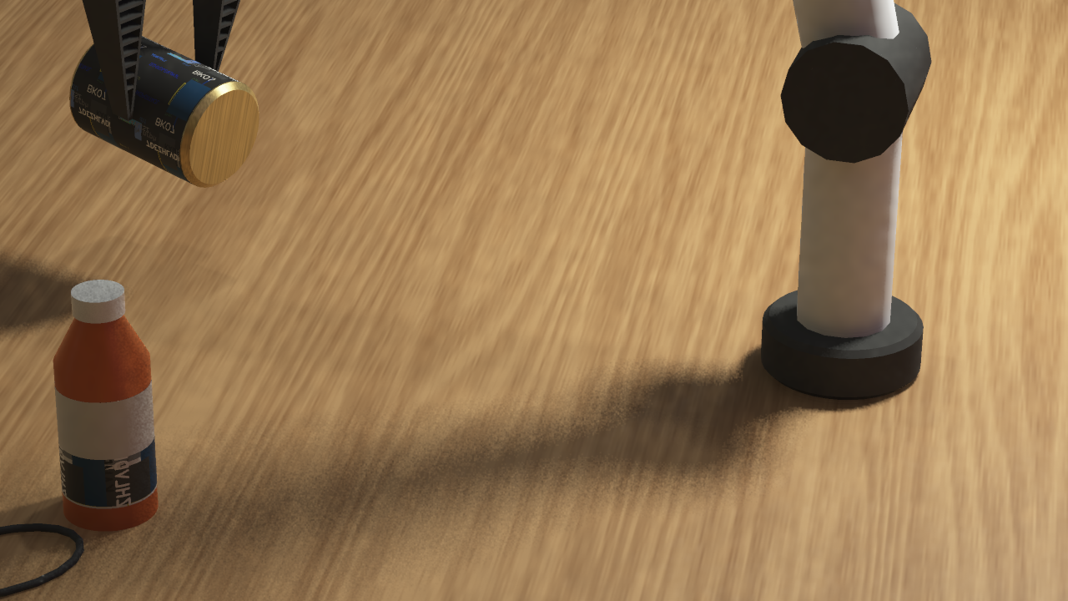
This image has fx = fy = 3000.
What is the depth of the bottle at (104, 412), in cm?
175.0
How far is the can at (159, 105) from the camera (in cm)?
197.9
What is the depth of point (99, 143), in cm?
224.4
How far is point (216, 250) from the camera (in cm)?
207.5
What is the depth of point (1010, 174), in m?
2.207
